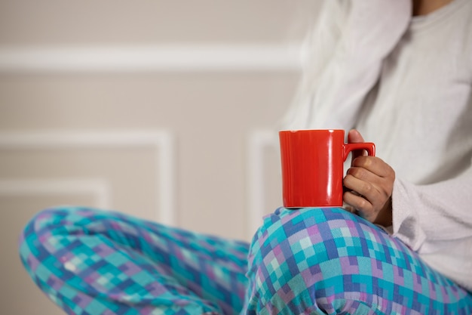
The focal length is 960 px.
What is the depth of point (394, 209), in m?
1.25
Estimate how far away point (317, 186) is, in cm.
122.6
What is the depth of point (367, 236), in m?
1.21
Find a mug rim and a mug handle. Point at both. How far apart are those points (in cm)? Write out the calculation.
Mug rim: pixel (311, 130), depth ~ 121.6 cm
Mug handle: pixel (359, 146), depth ~ 124.4 cm
Offset across the image ~ 6.8 cm
Depth offset = 124.4 - 121.6 = 2.8 cm
Total distance = sqrt(offset across the image**2 + depth offset**2) = sqrt(6.8**2 + 2.8**2) = 7.4 cm
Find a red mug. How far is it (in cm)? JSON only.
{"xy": [315, 166], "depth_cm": 122.2}
